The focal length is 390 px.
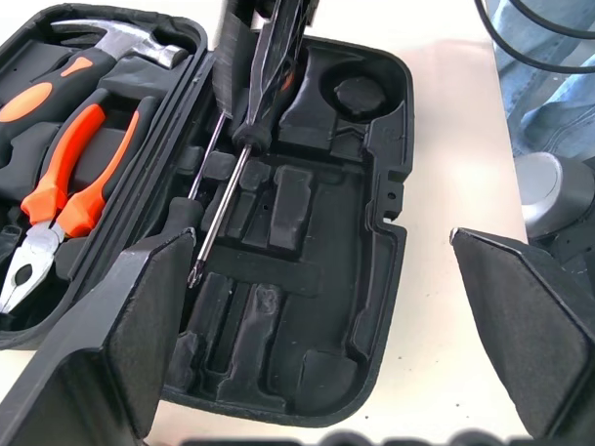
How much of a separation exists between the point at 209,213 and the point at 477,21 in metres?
0.30

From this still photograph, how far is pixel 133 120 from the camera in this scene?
23.6cm

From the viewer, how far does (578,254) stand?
335 millimetres

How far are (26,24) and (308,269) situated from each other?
0.900 ft

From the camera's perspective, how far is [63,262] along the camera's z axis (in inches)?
7.73

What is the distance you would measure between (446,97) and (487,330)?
250mm

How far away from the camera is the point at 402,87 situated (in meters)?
0.26

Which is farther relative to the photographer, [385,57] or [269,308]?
[385,57]

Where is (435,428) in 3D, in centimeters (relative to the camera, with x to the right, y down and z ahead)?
(6.6, 9.9, 18.5)

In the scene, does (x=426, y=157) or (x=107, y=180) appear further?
(x=426, y=157)

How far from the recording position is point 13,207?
0.22 m

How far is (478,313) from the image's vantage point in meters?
0.09

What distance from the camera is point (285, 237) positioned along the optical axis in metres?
0.21

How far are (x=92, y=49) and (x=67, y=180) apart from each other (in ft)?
0.37

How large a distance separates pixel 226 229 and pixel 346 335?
0.08 meters

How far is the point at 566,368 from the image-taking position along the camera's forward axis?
0.06m

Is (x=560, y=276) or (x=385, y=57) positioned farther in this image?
(x=385, y=57)

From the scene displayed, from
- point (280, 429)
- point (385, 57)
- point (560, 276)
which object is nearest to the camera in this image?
point (560, 276)

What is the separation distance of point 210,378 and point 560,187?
0.37 metres

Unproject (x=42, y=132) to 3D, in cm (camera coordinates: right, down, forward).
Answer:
(-15.7, -5.6, 23.4)

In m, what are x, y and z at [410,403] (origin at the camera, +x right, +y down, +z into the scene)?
(0.056, 0.089, 0.190)

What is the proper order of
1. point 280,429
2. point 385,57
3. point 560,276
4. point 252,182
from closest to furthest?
point 560,276
point 280,429
point 252,182
point 385,57

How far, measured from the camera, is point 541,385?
0.07 m
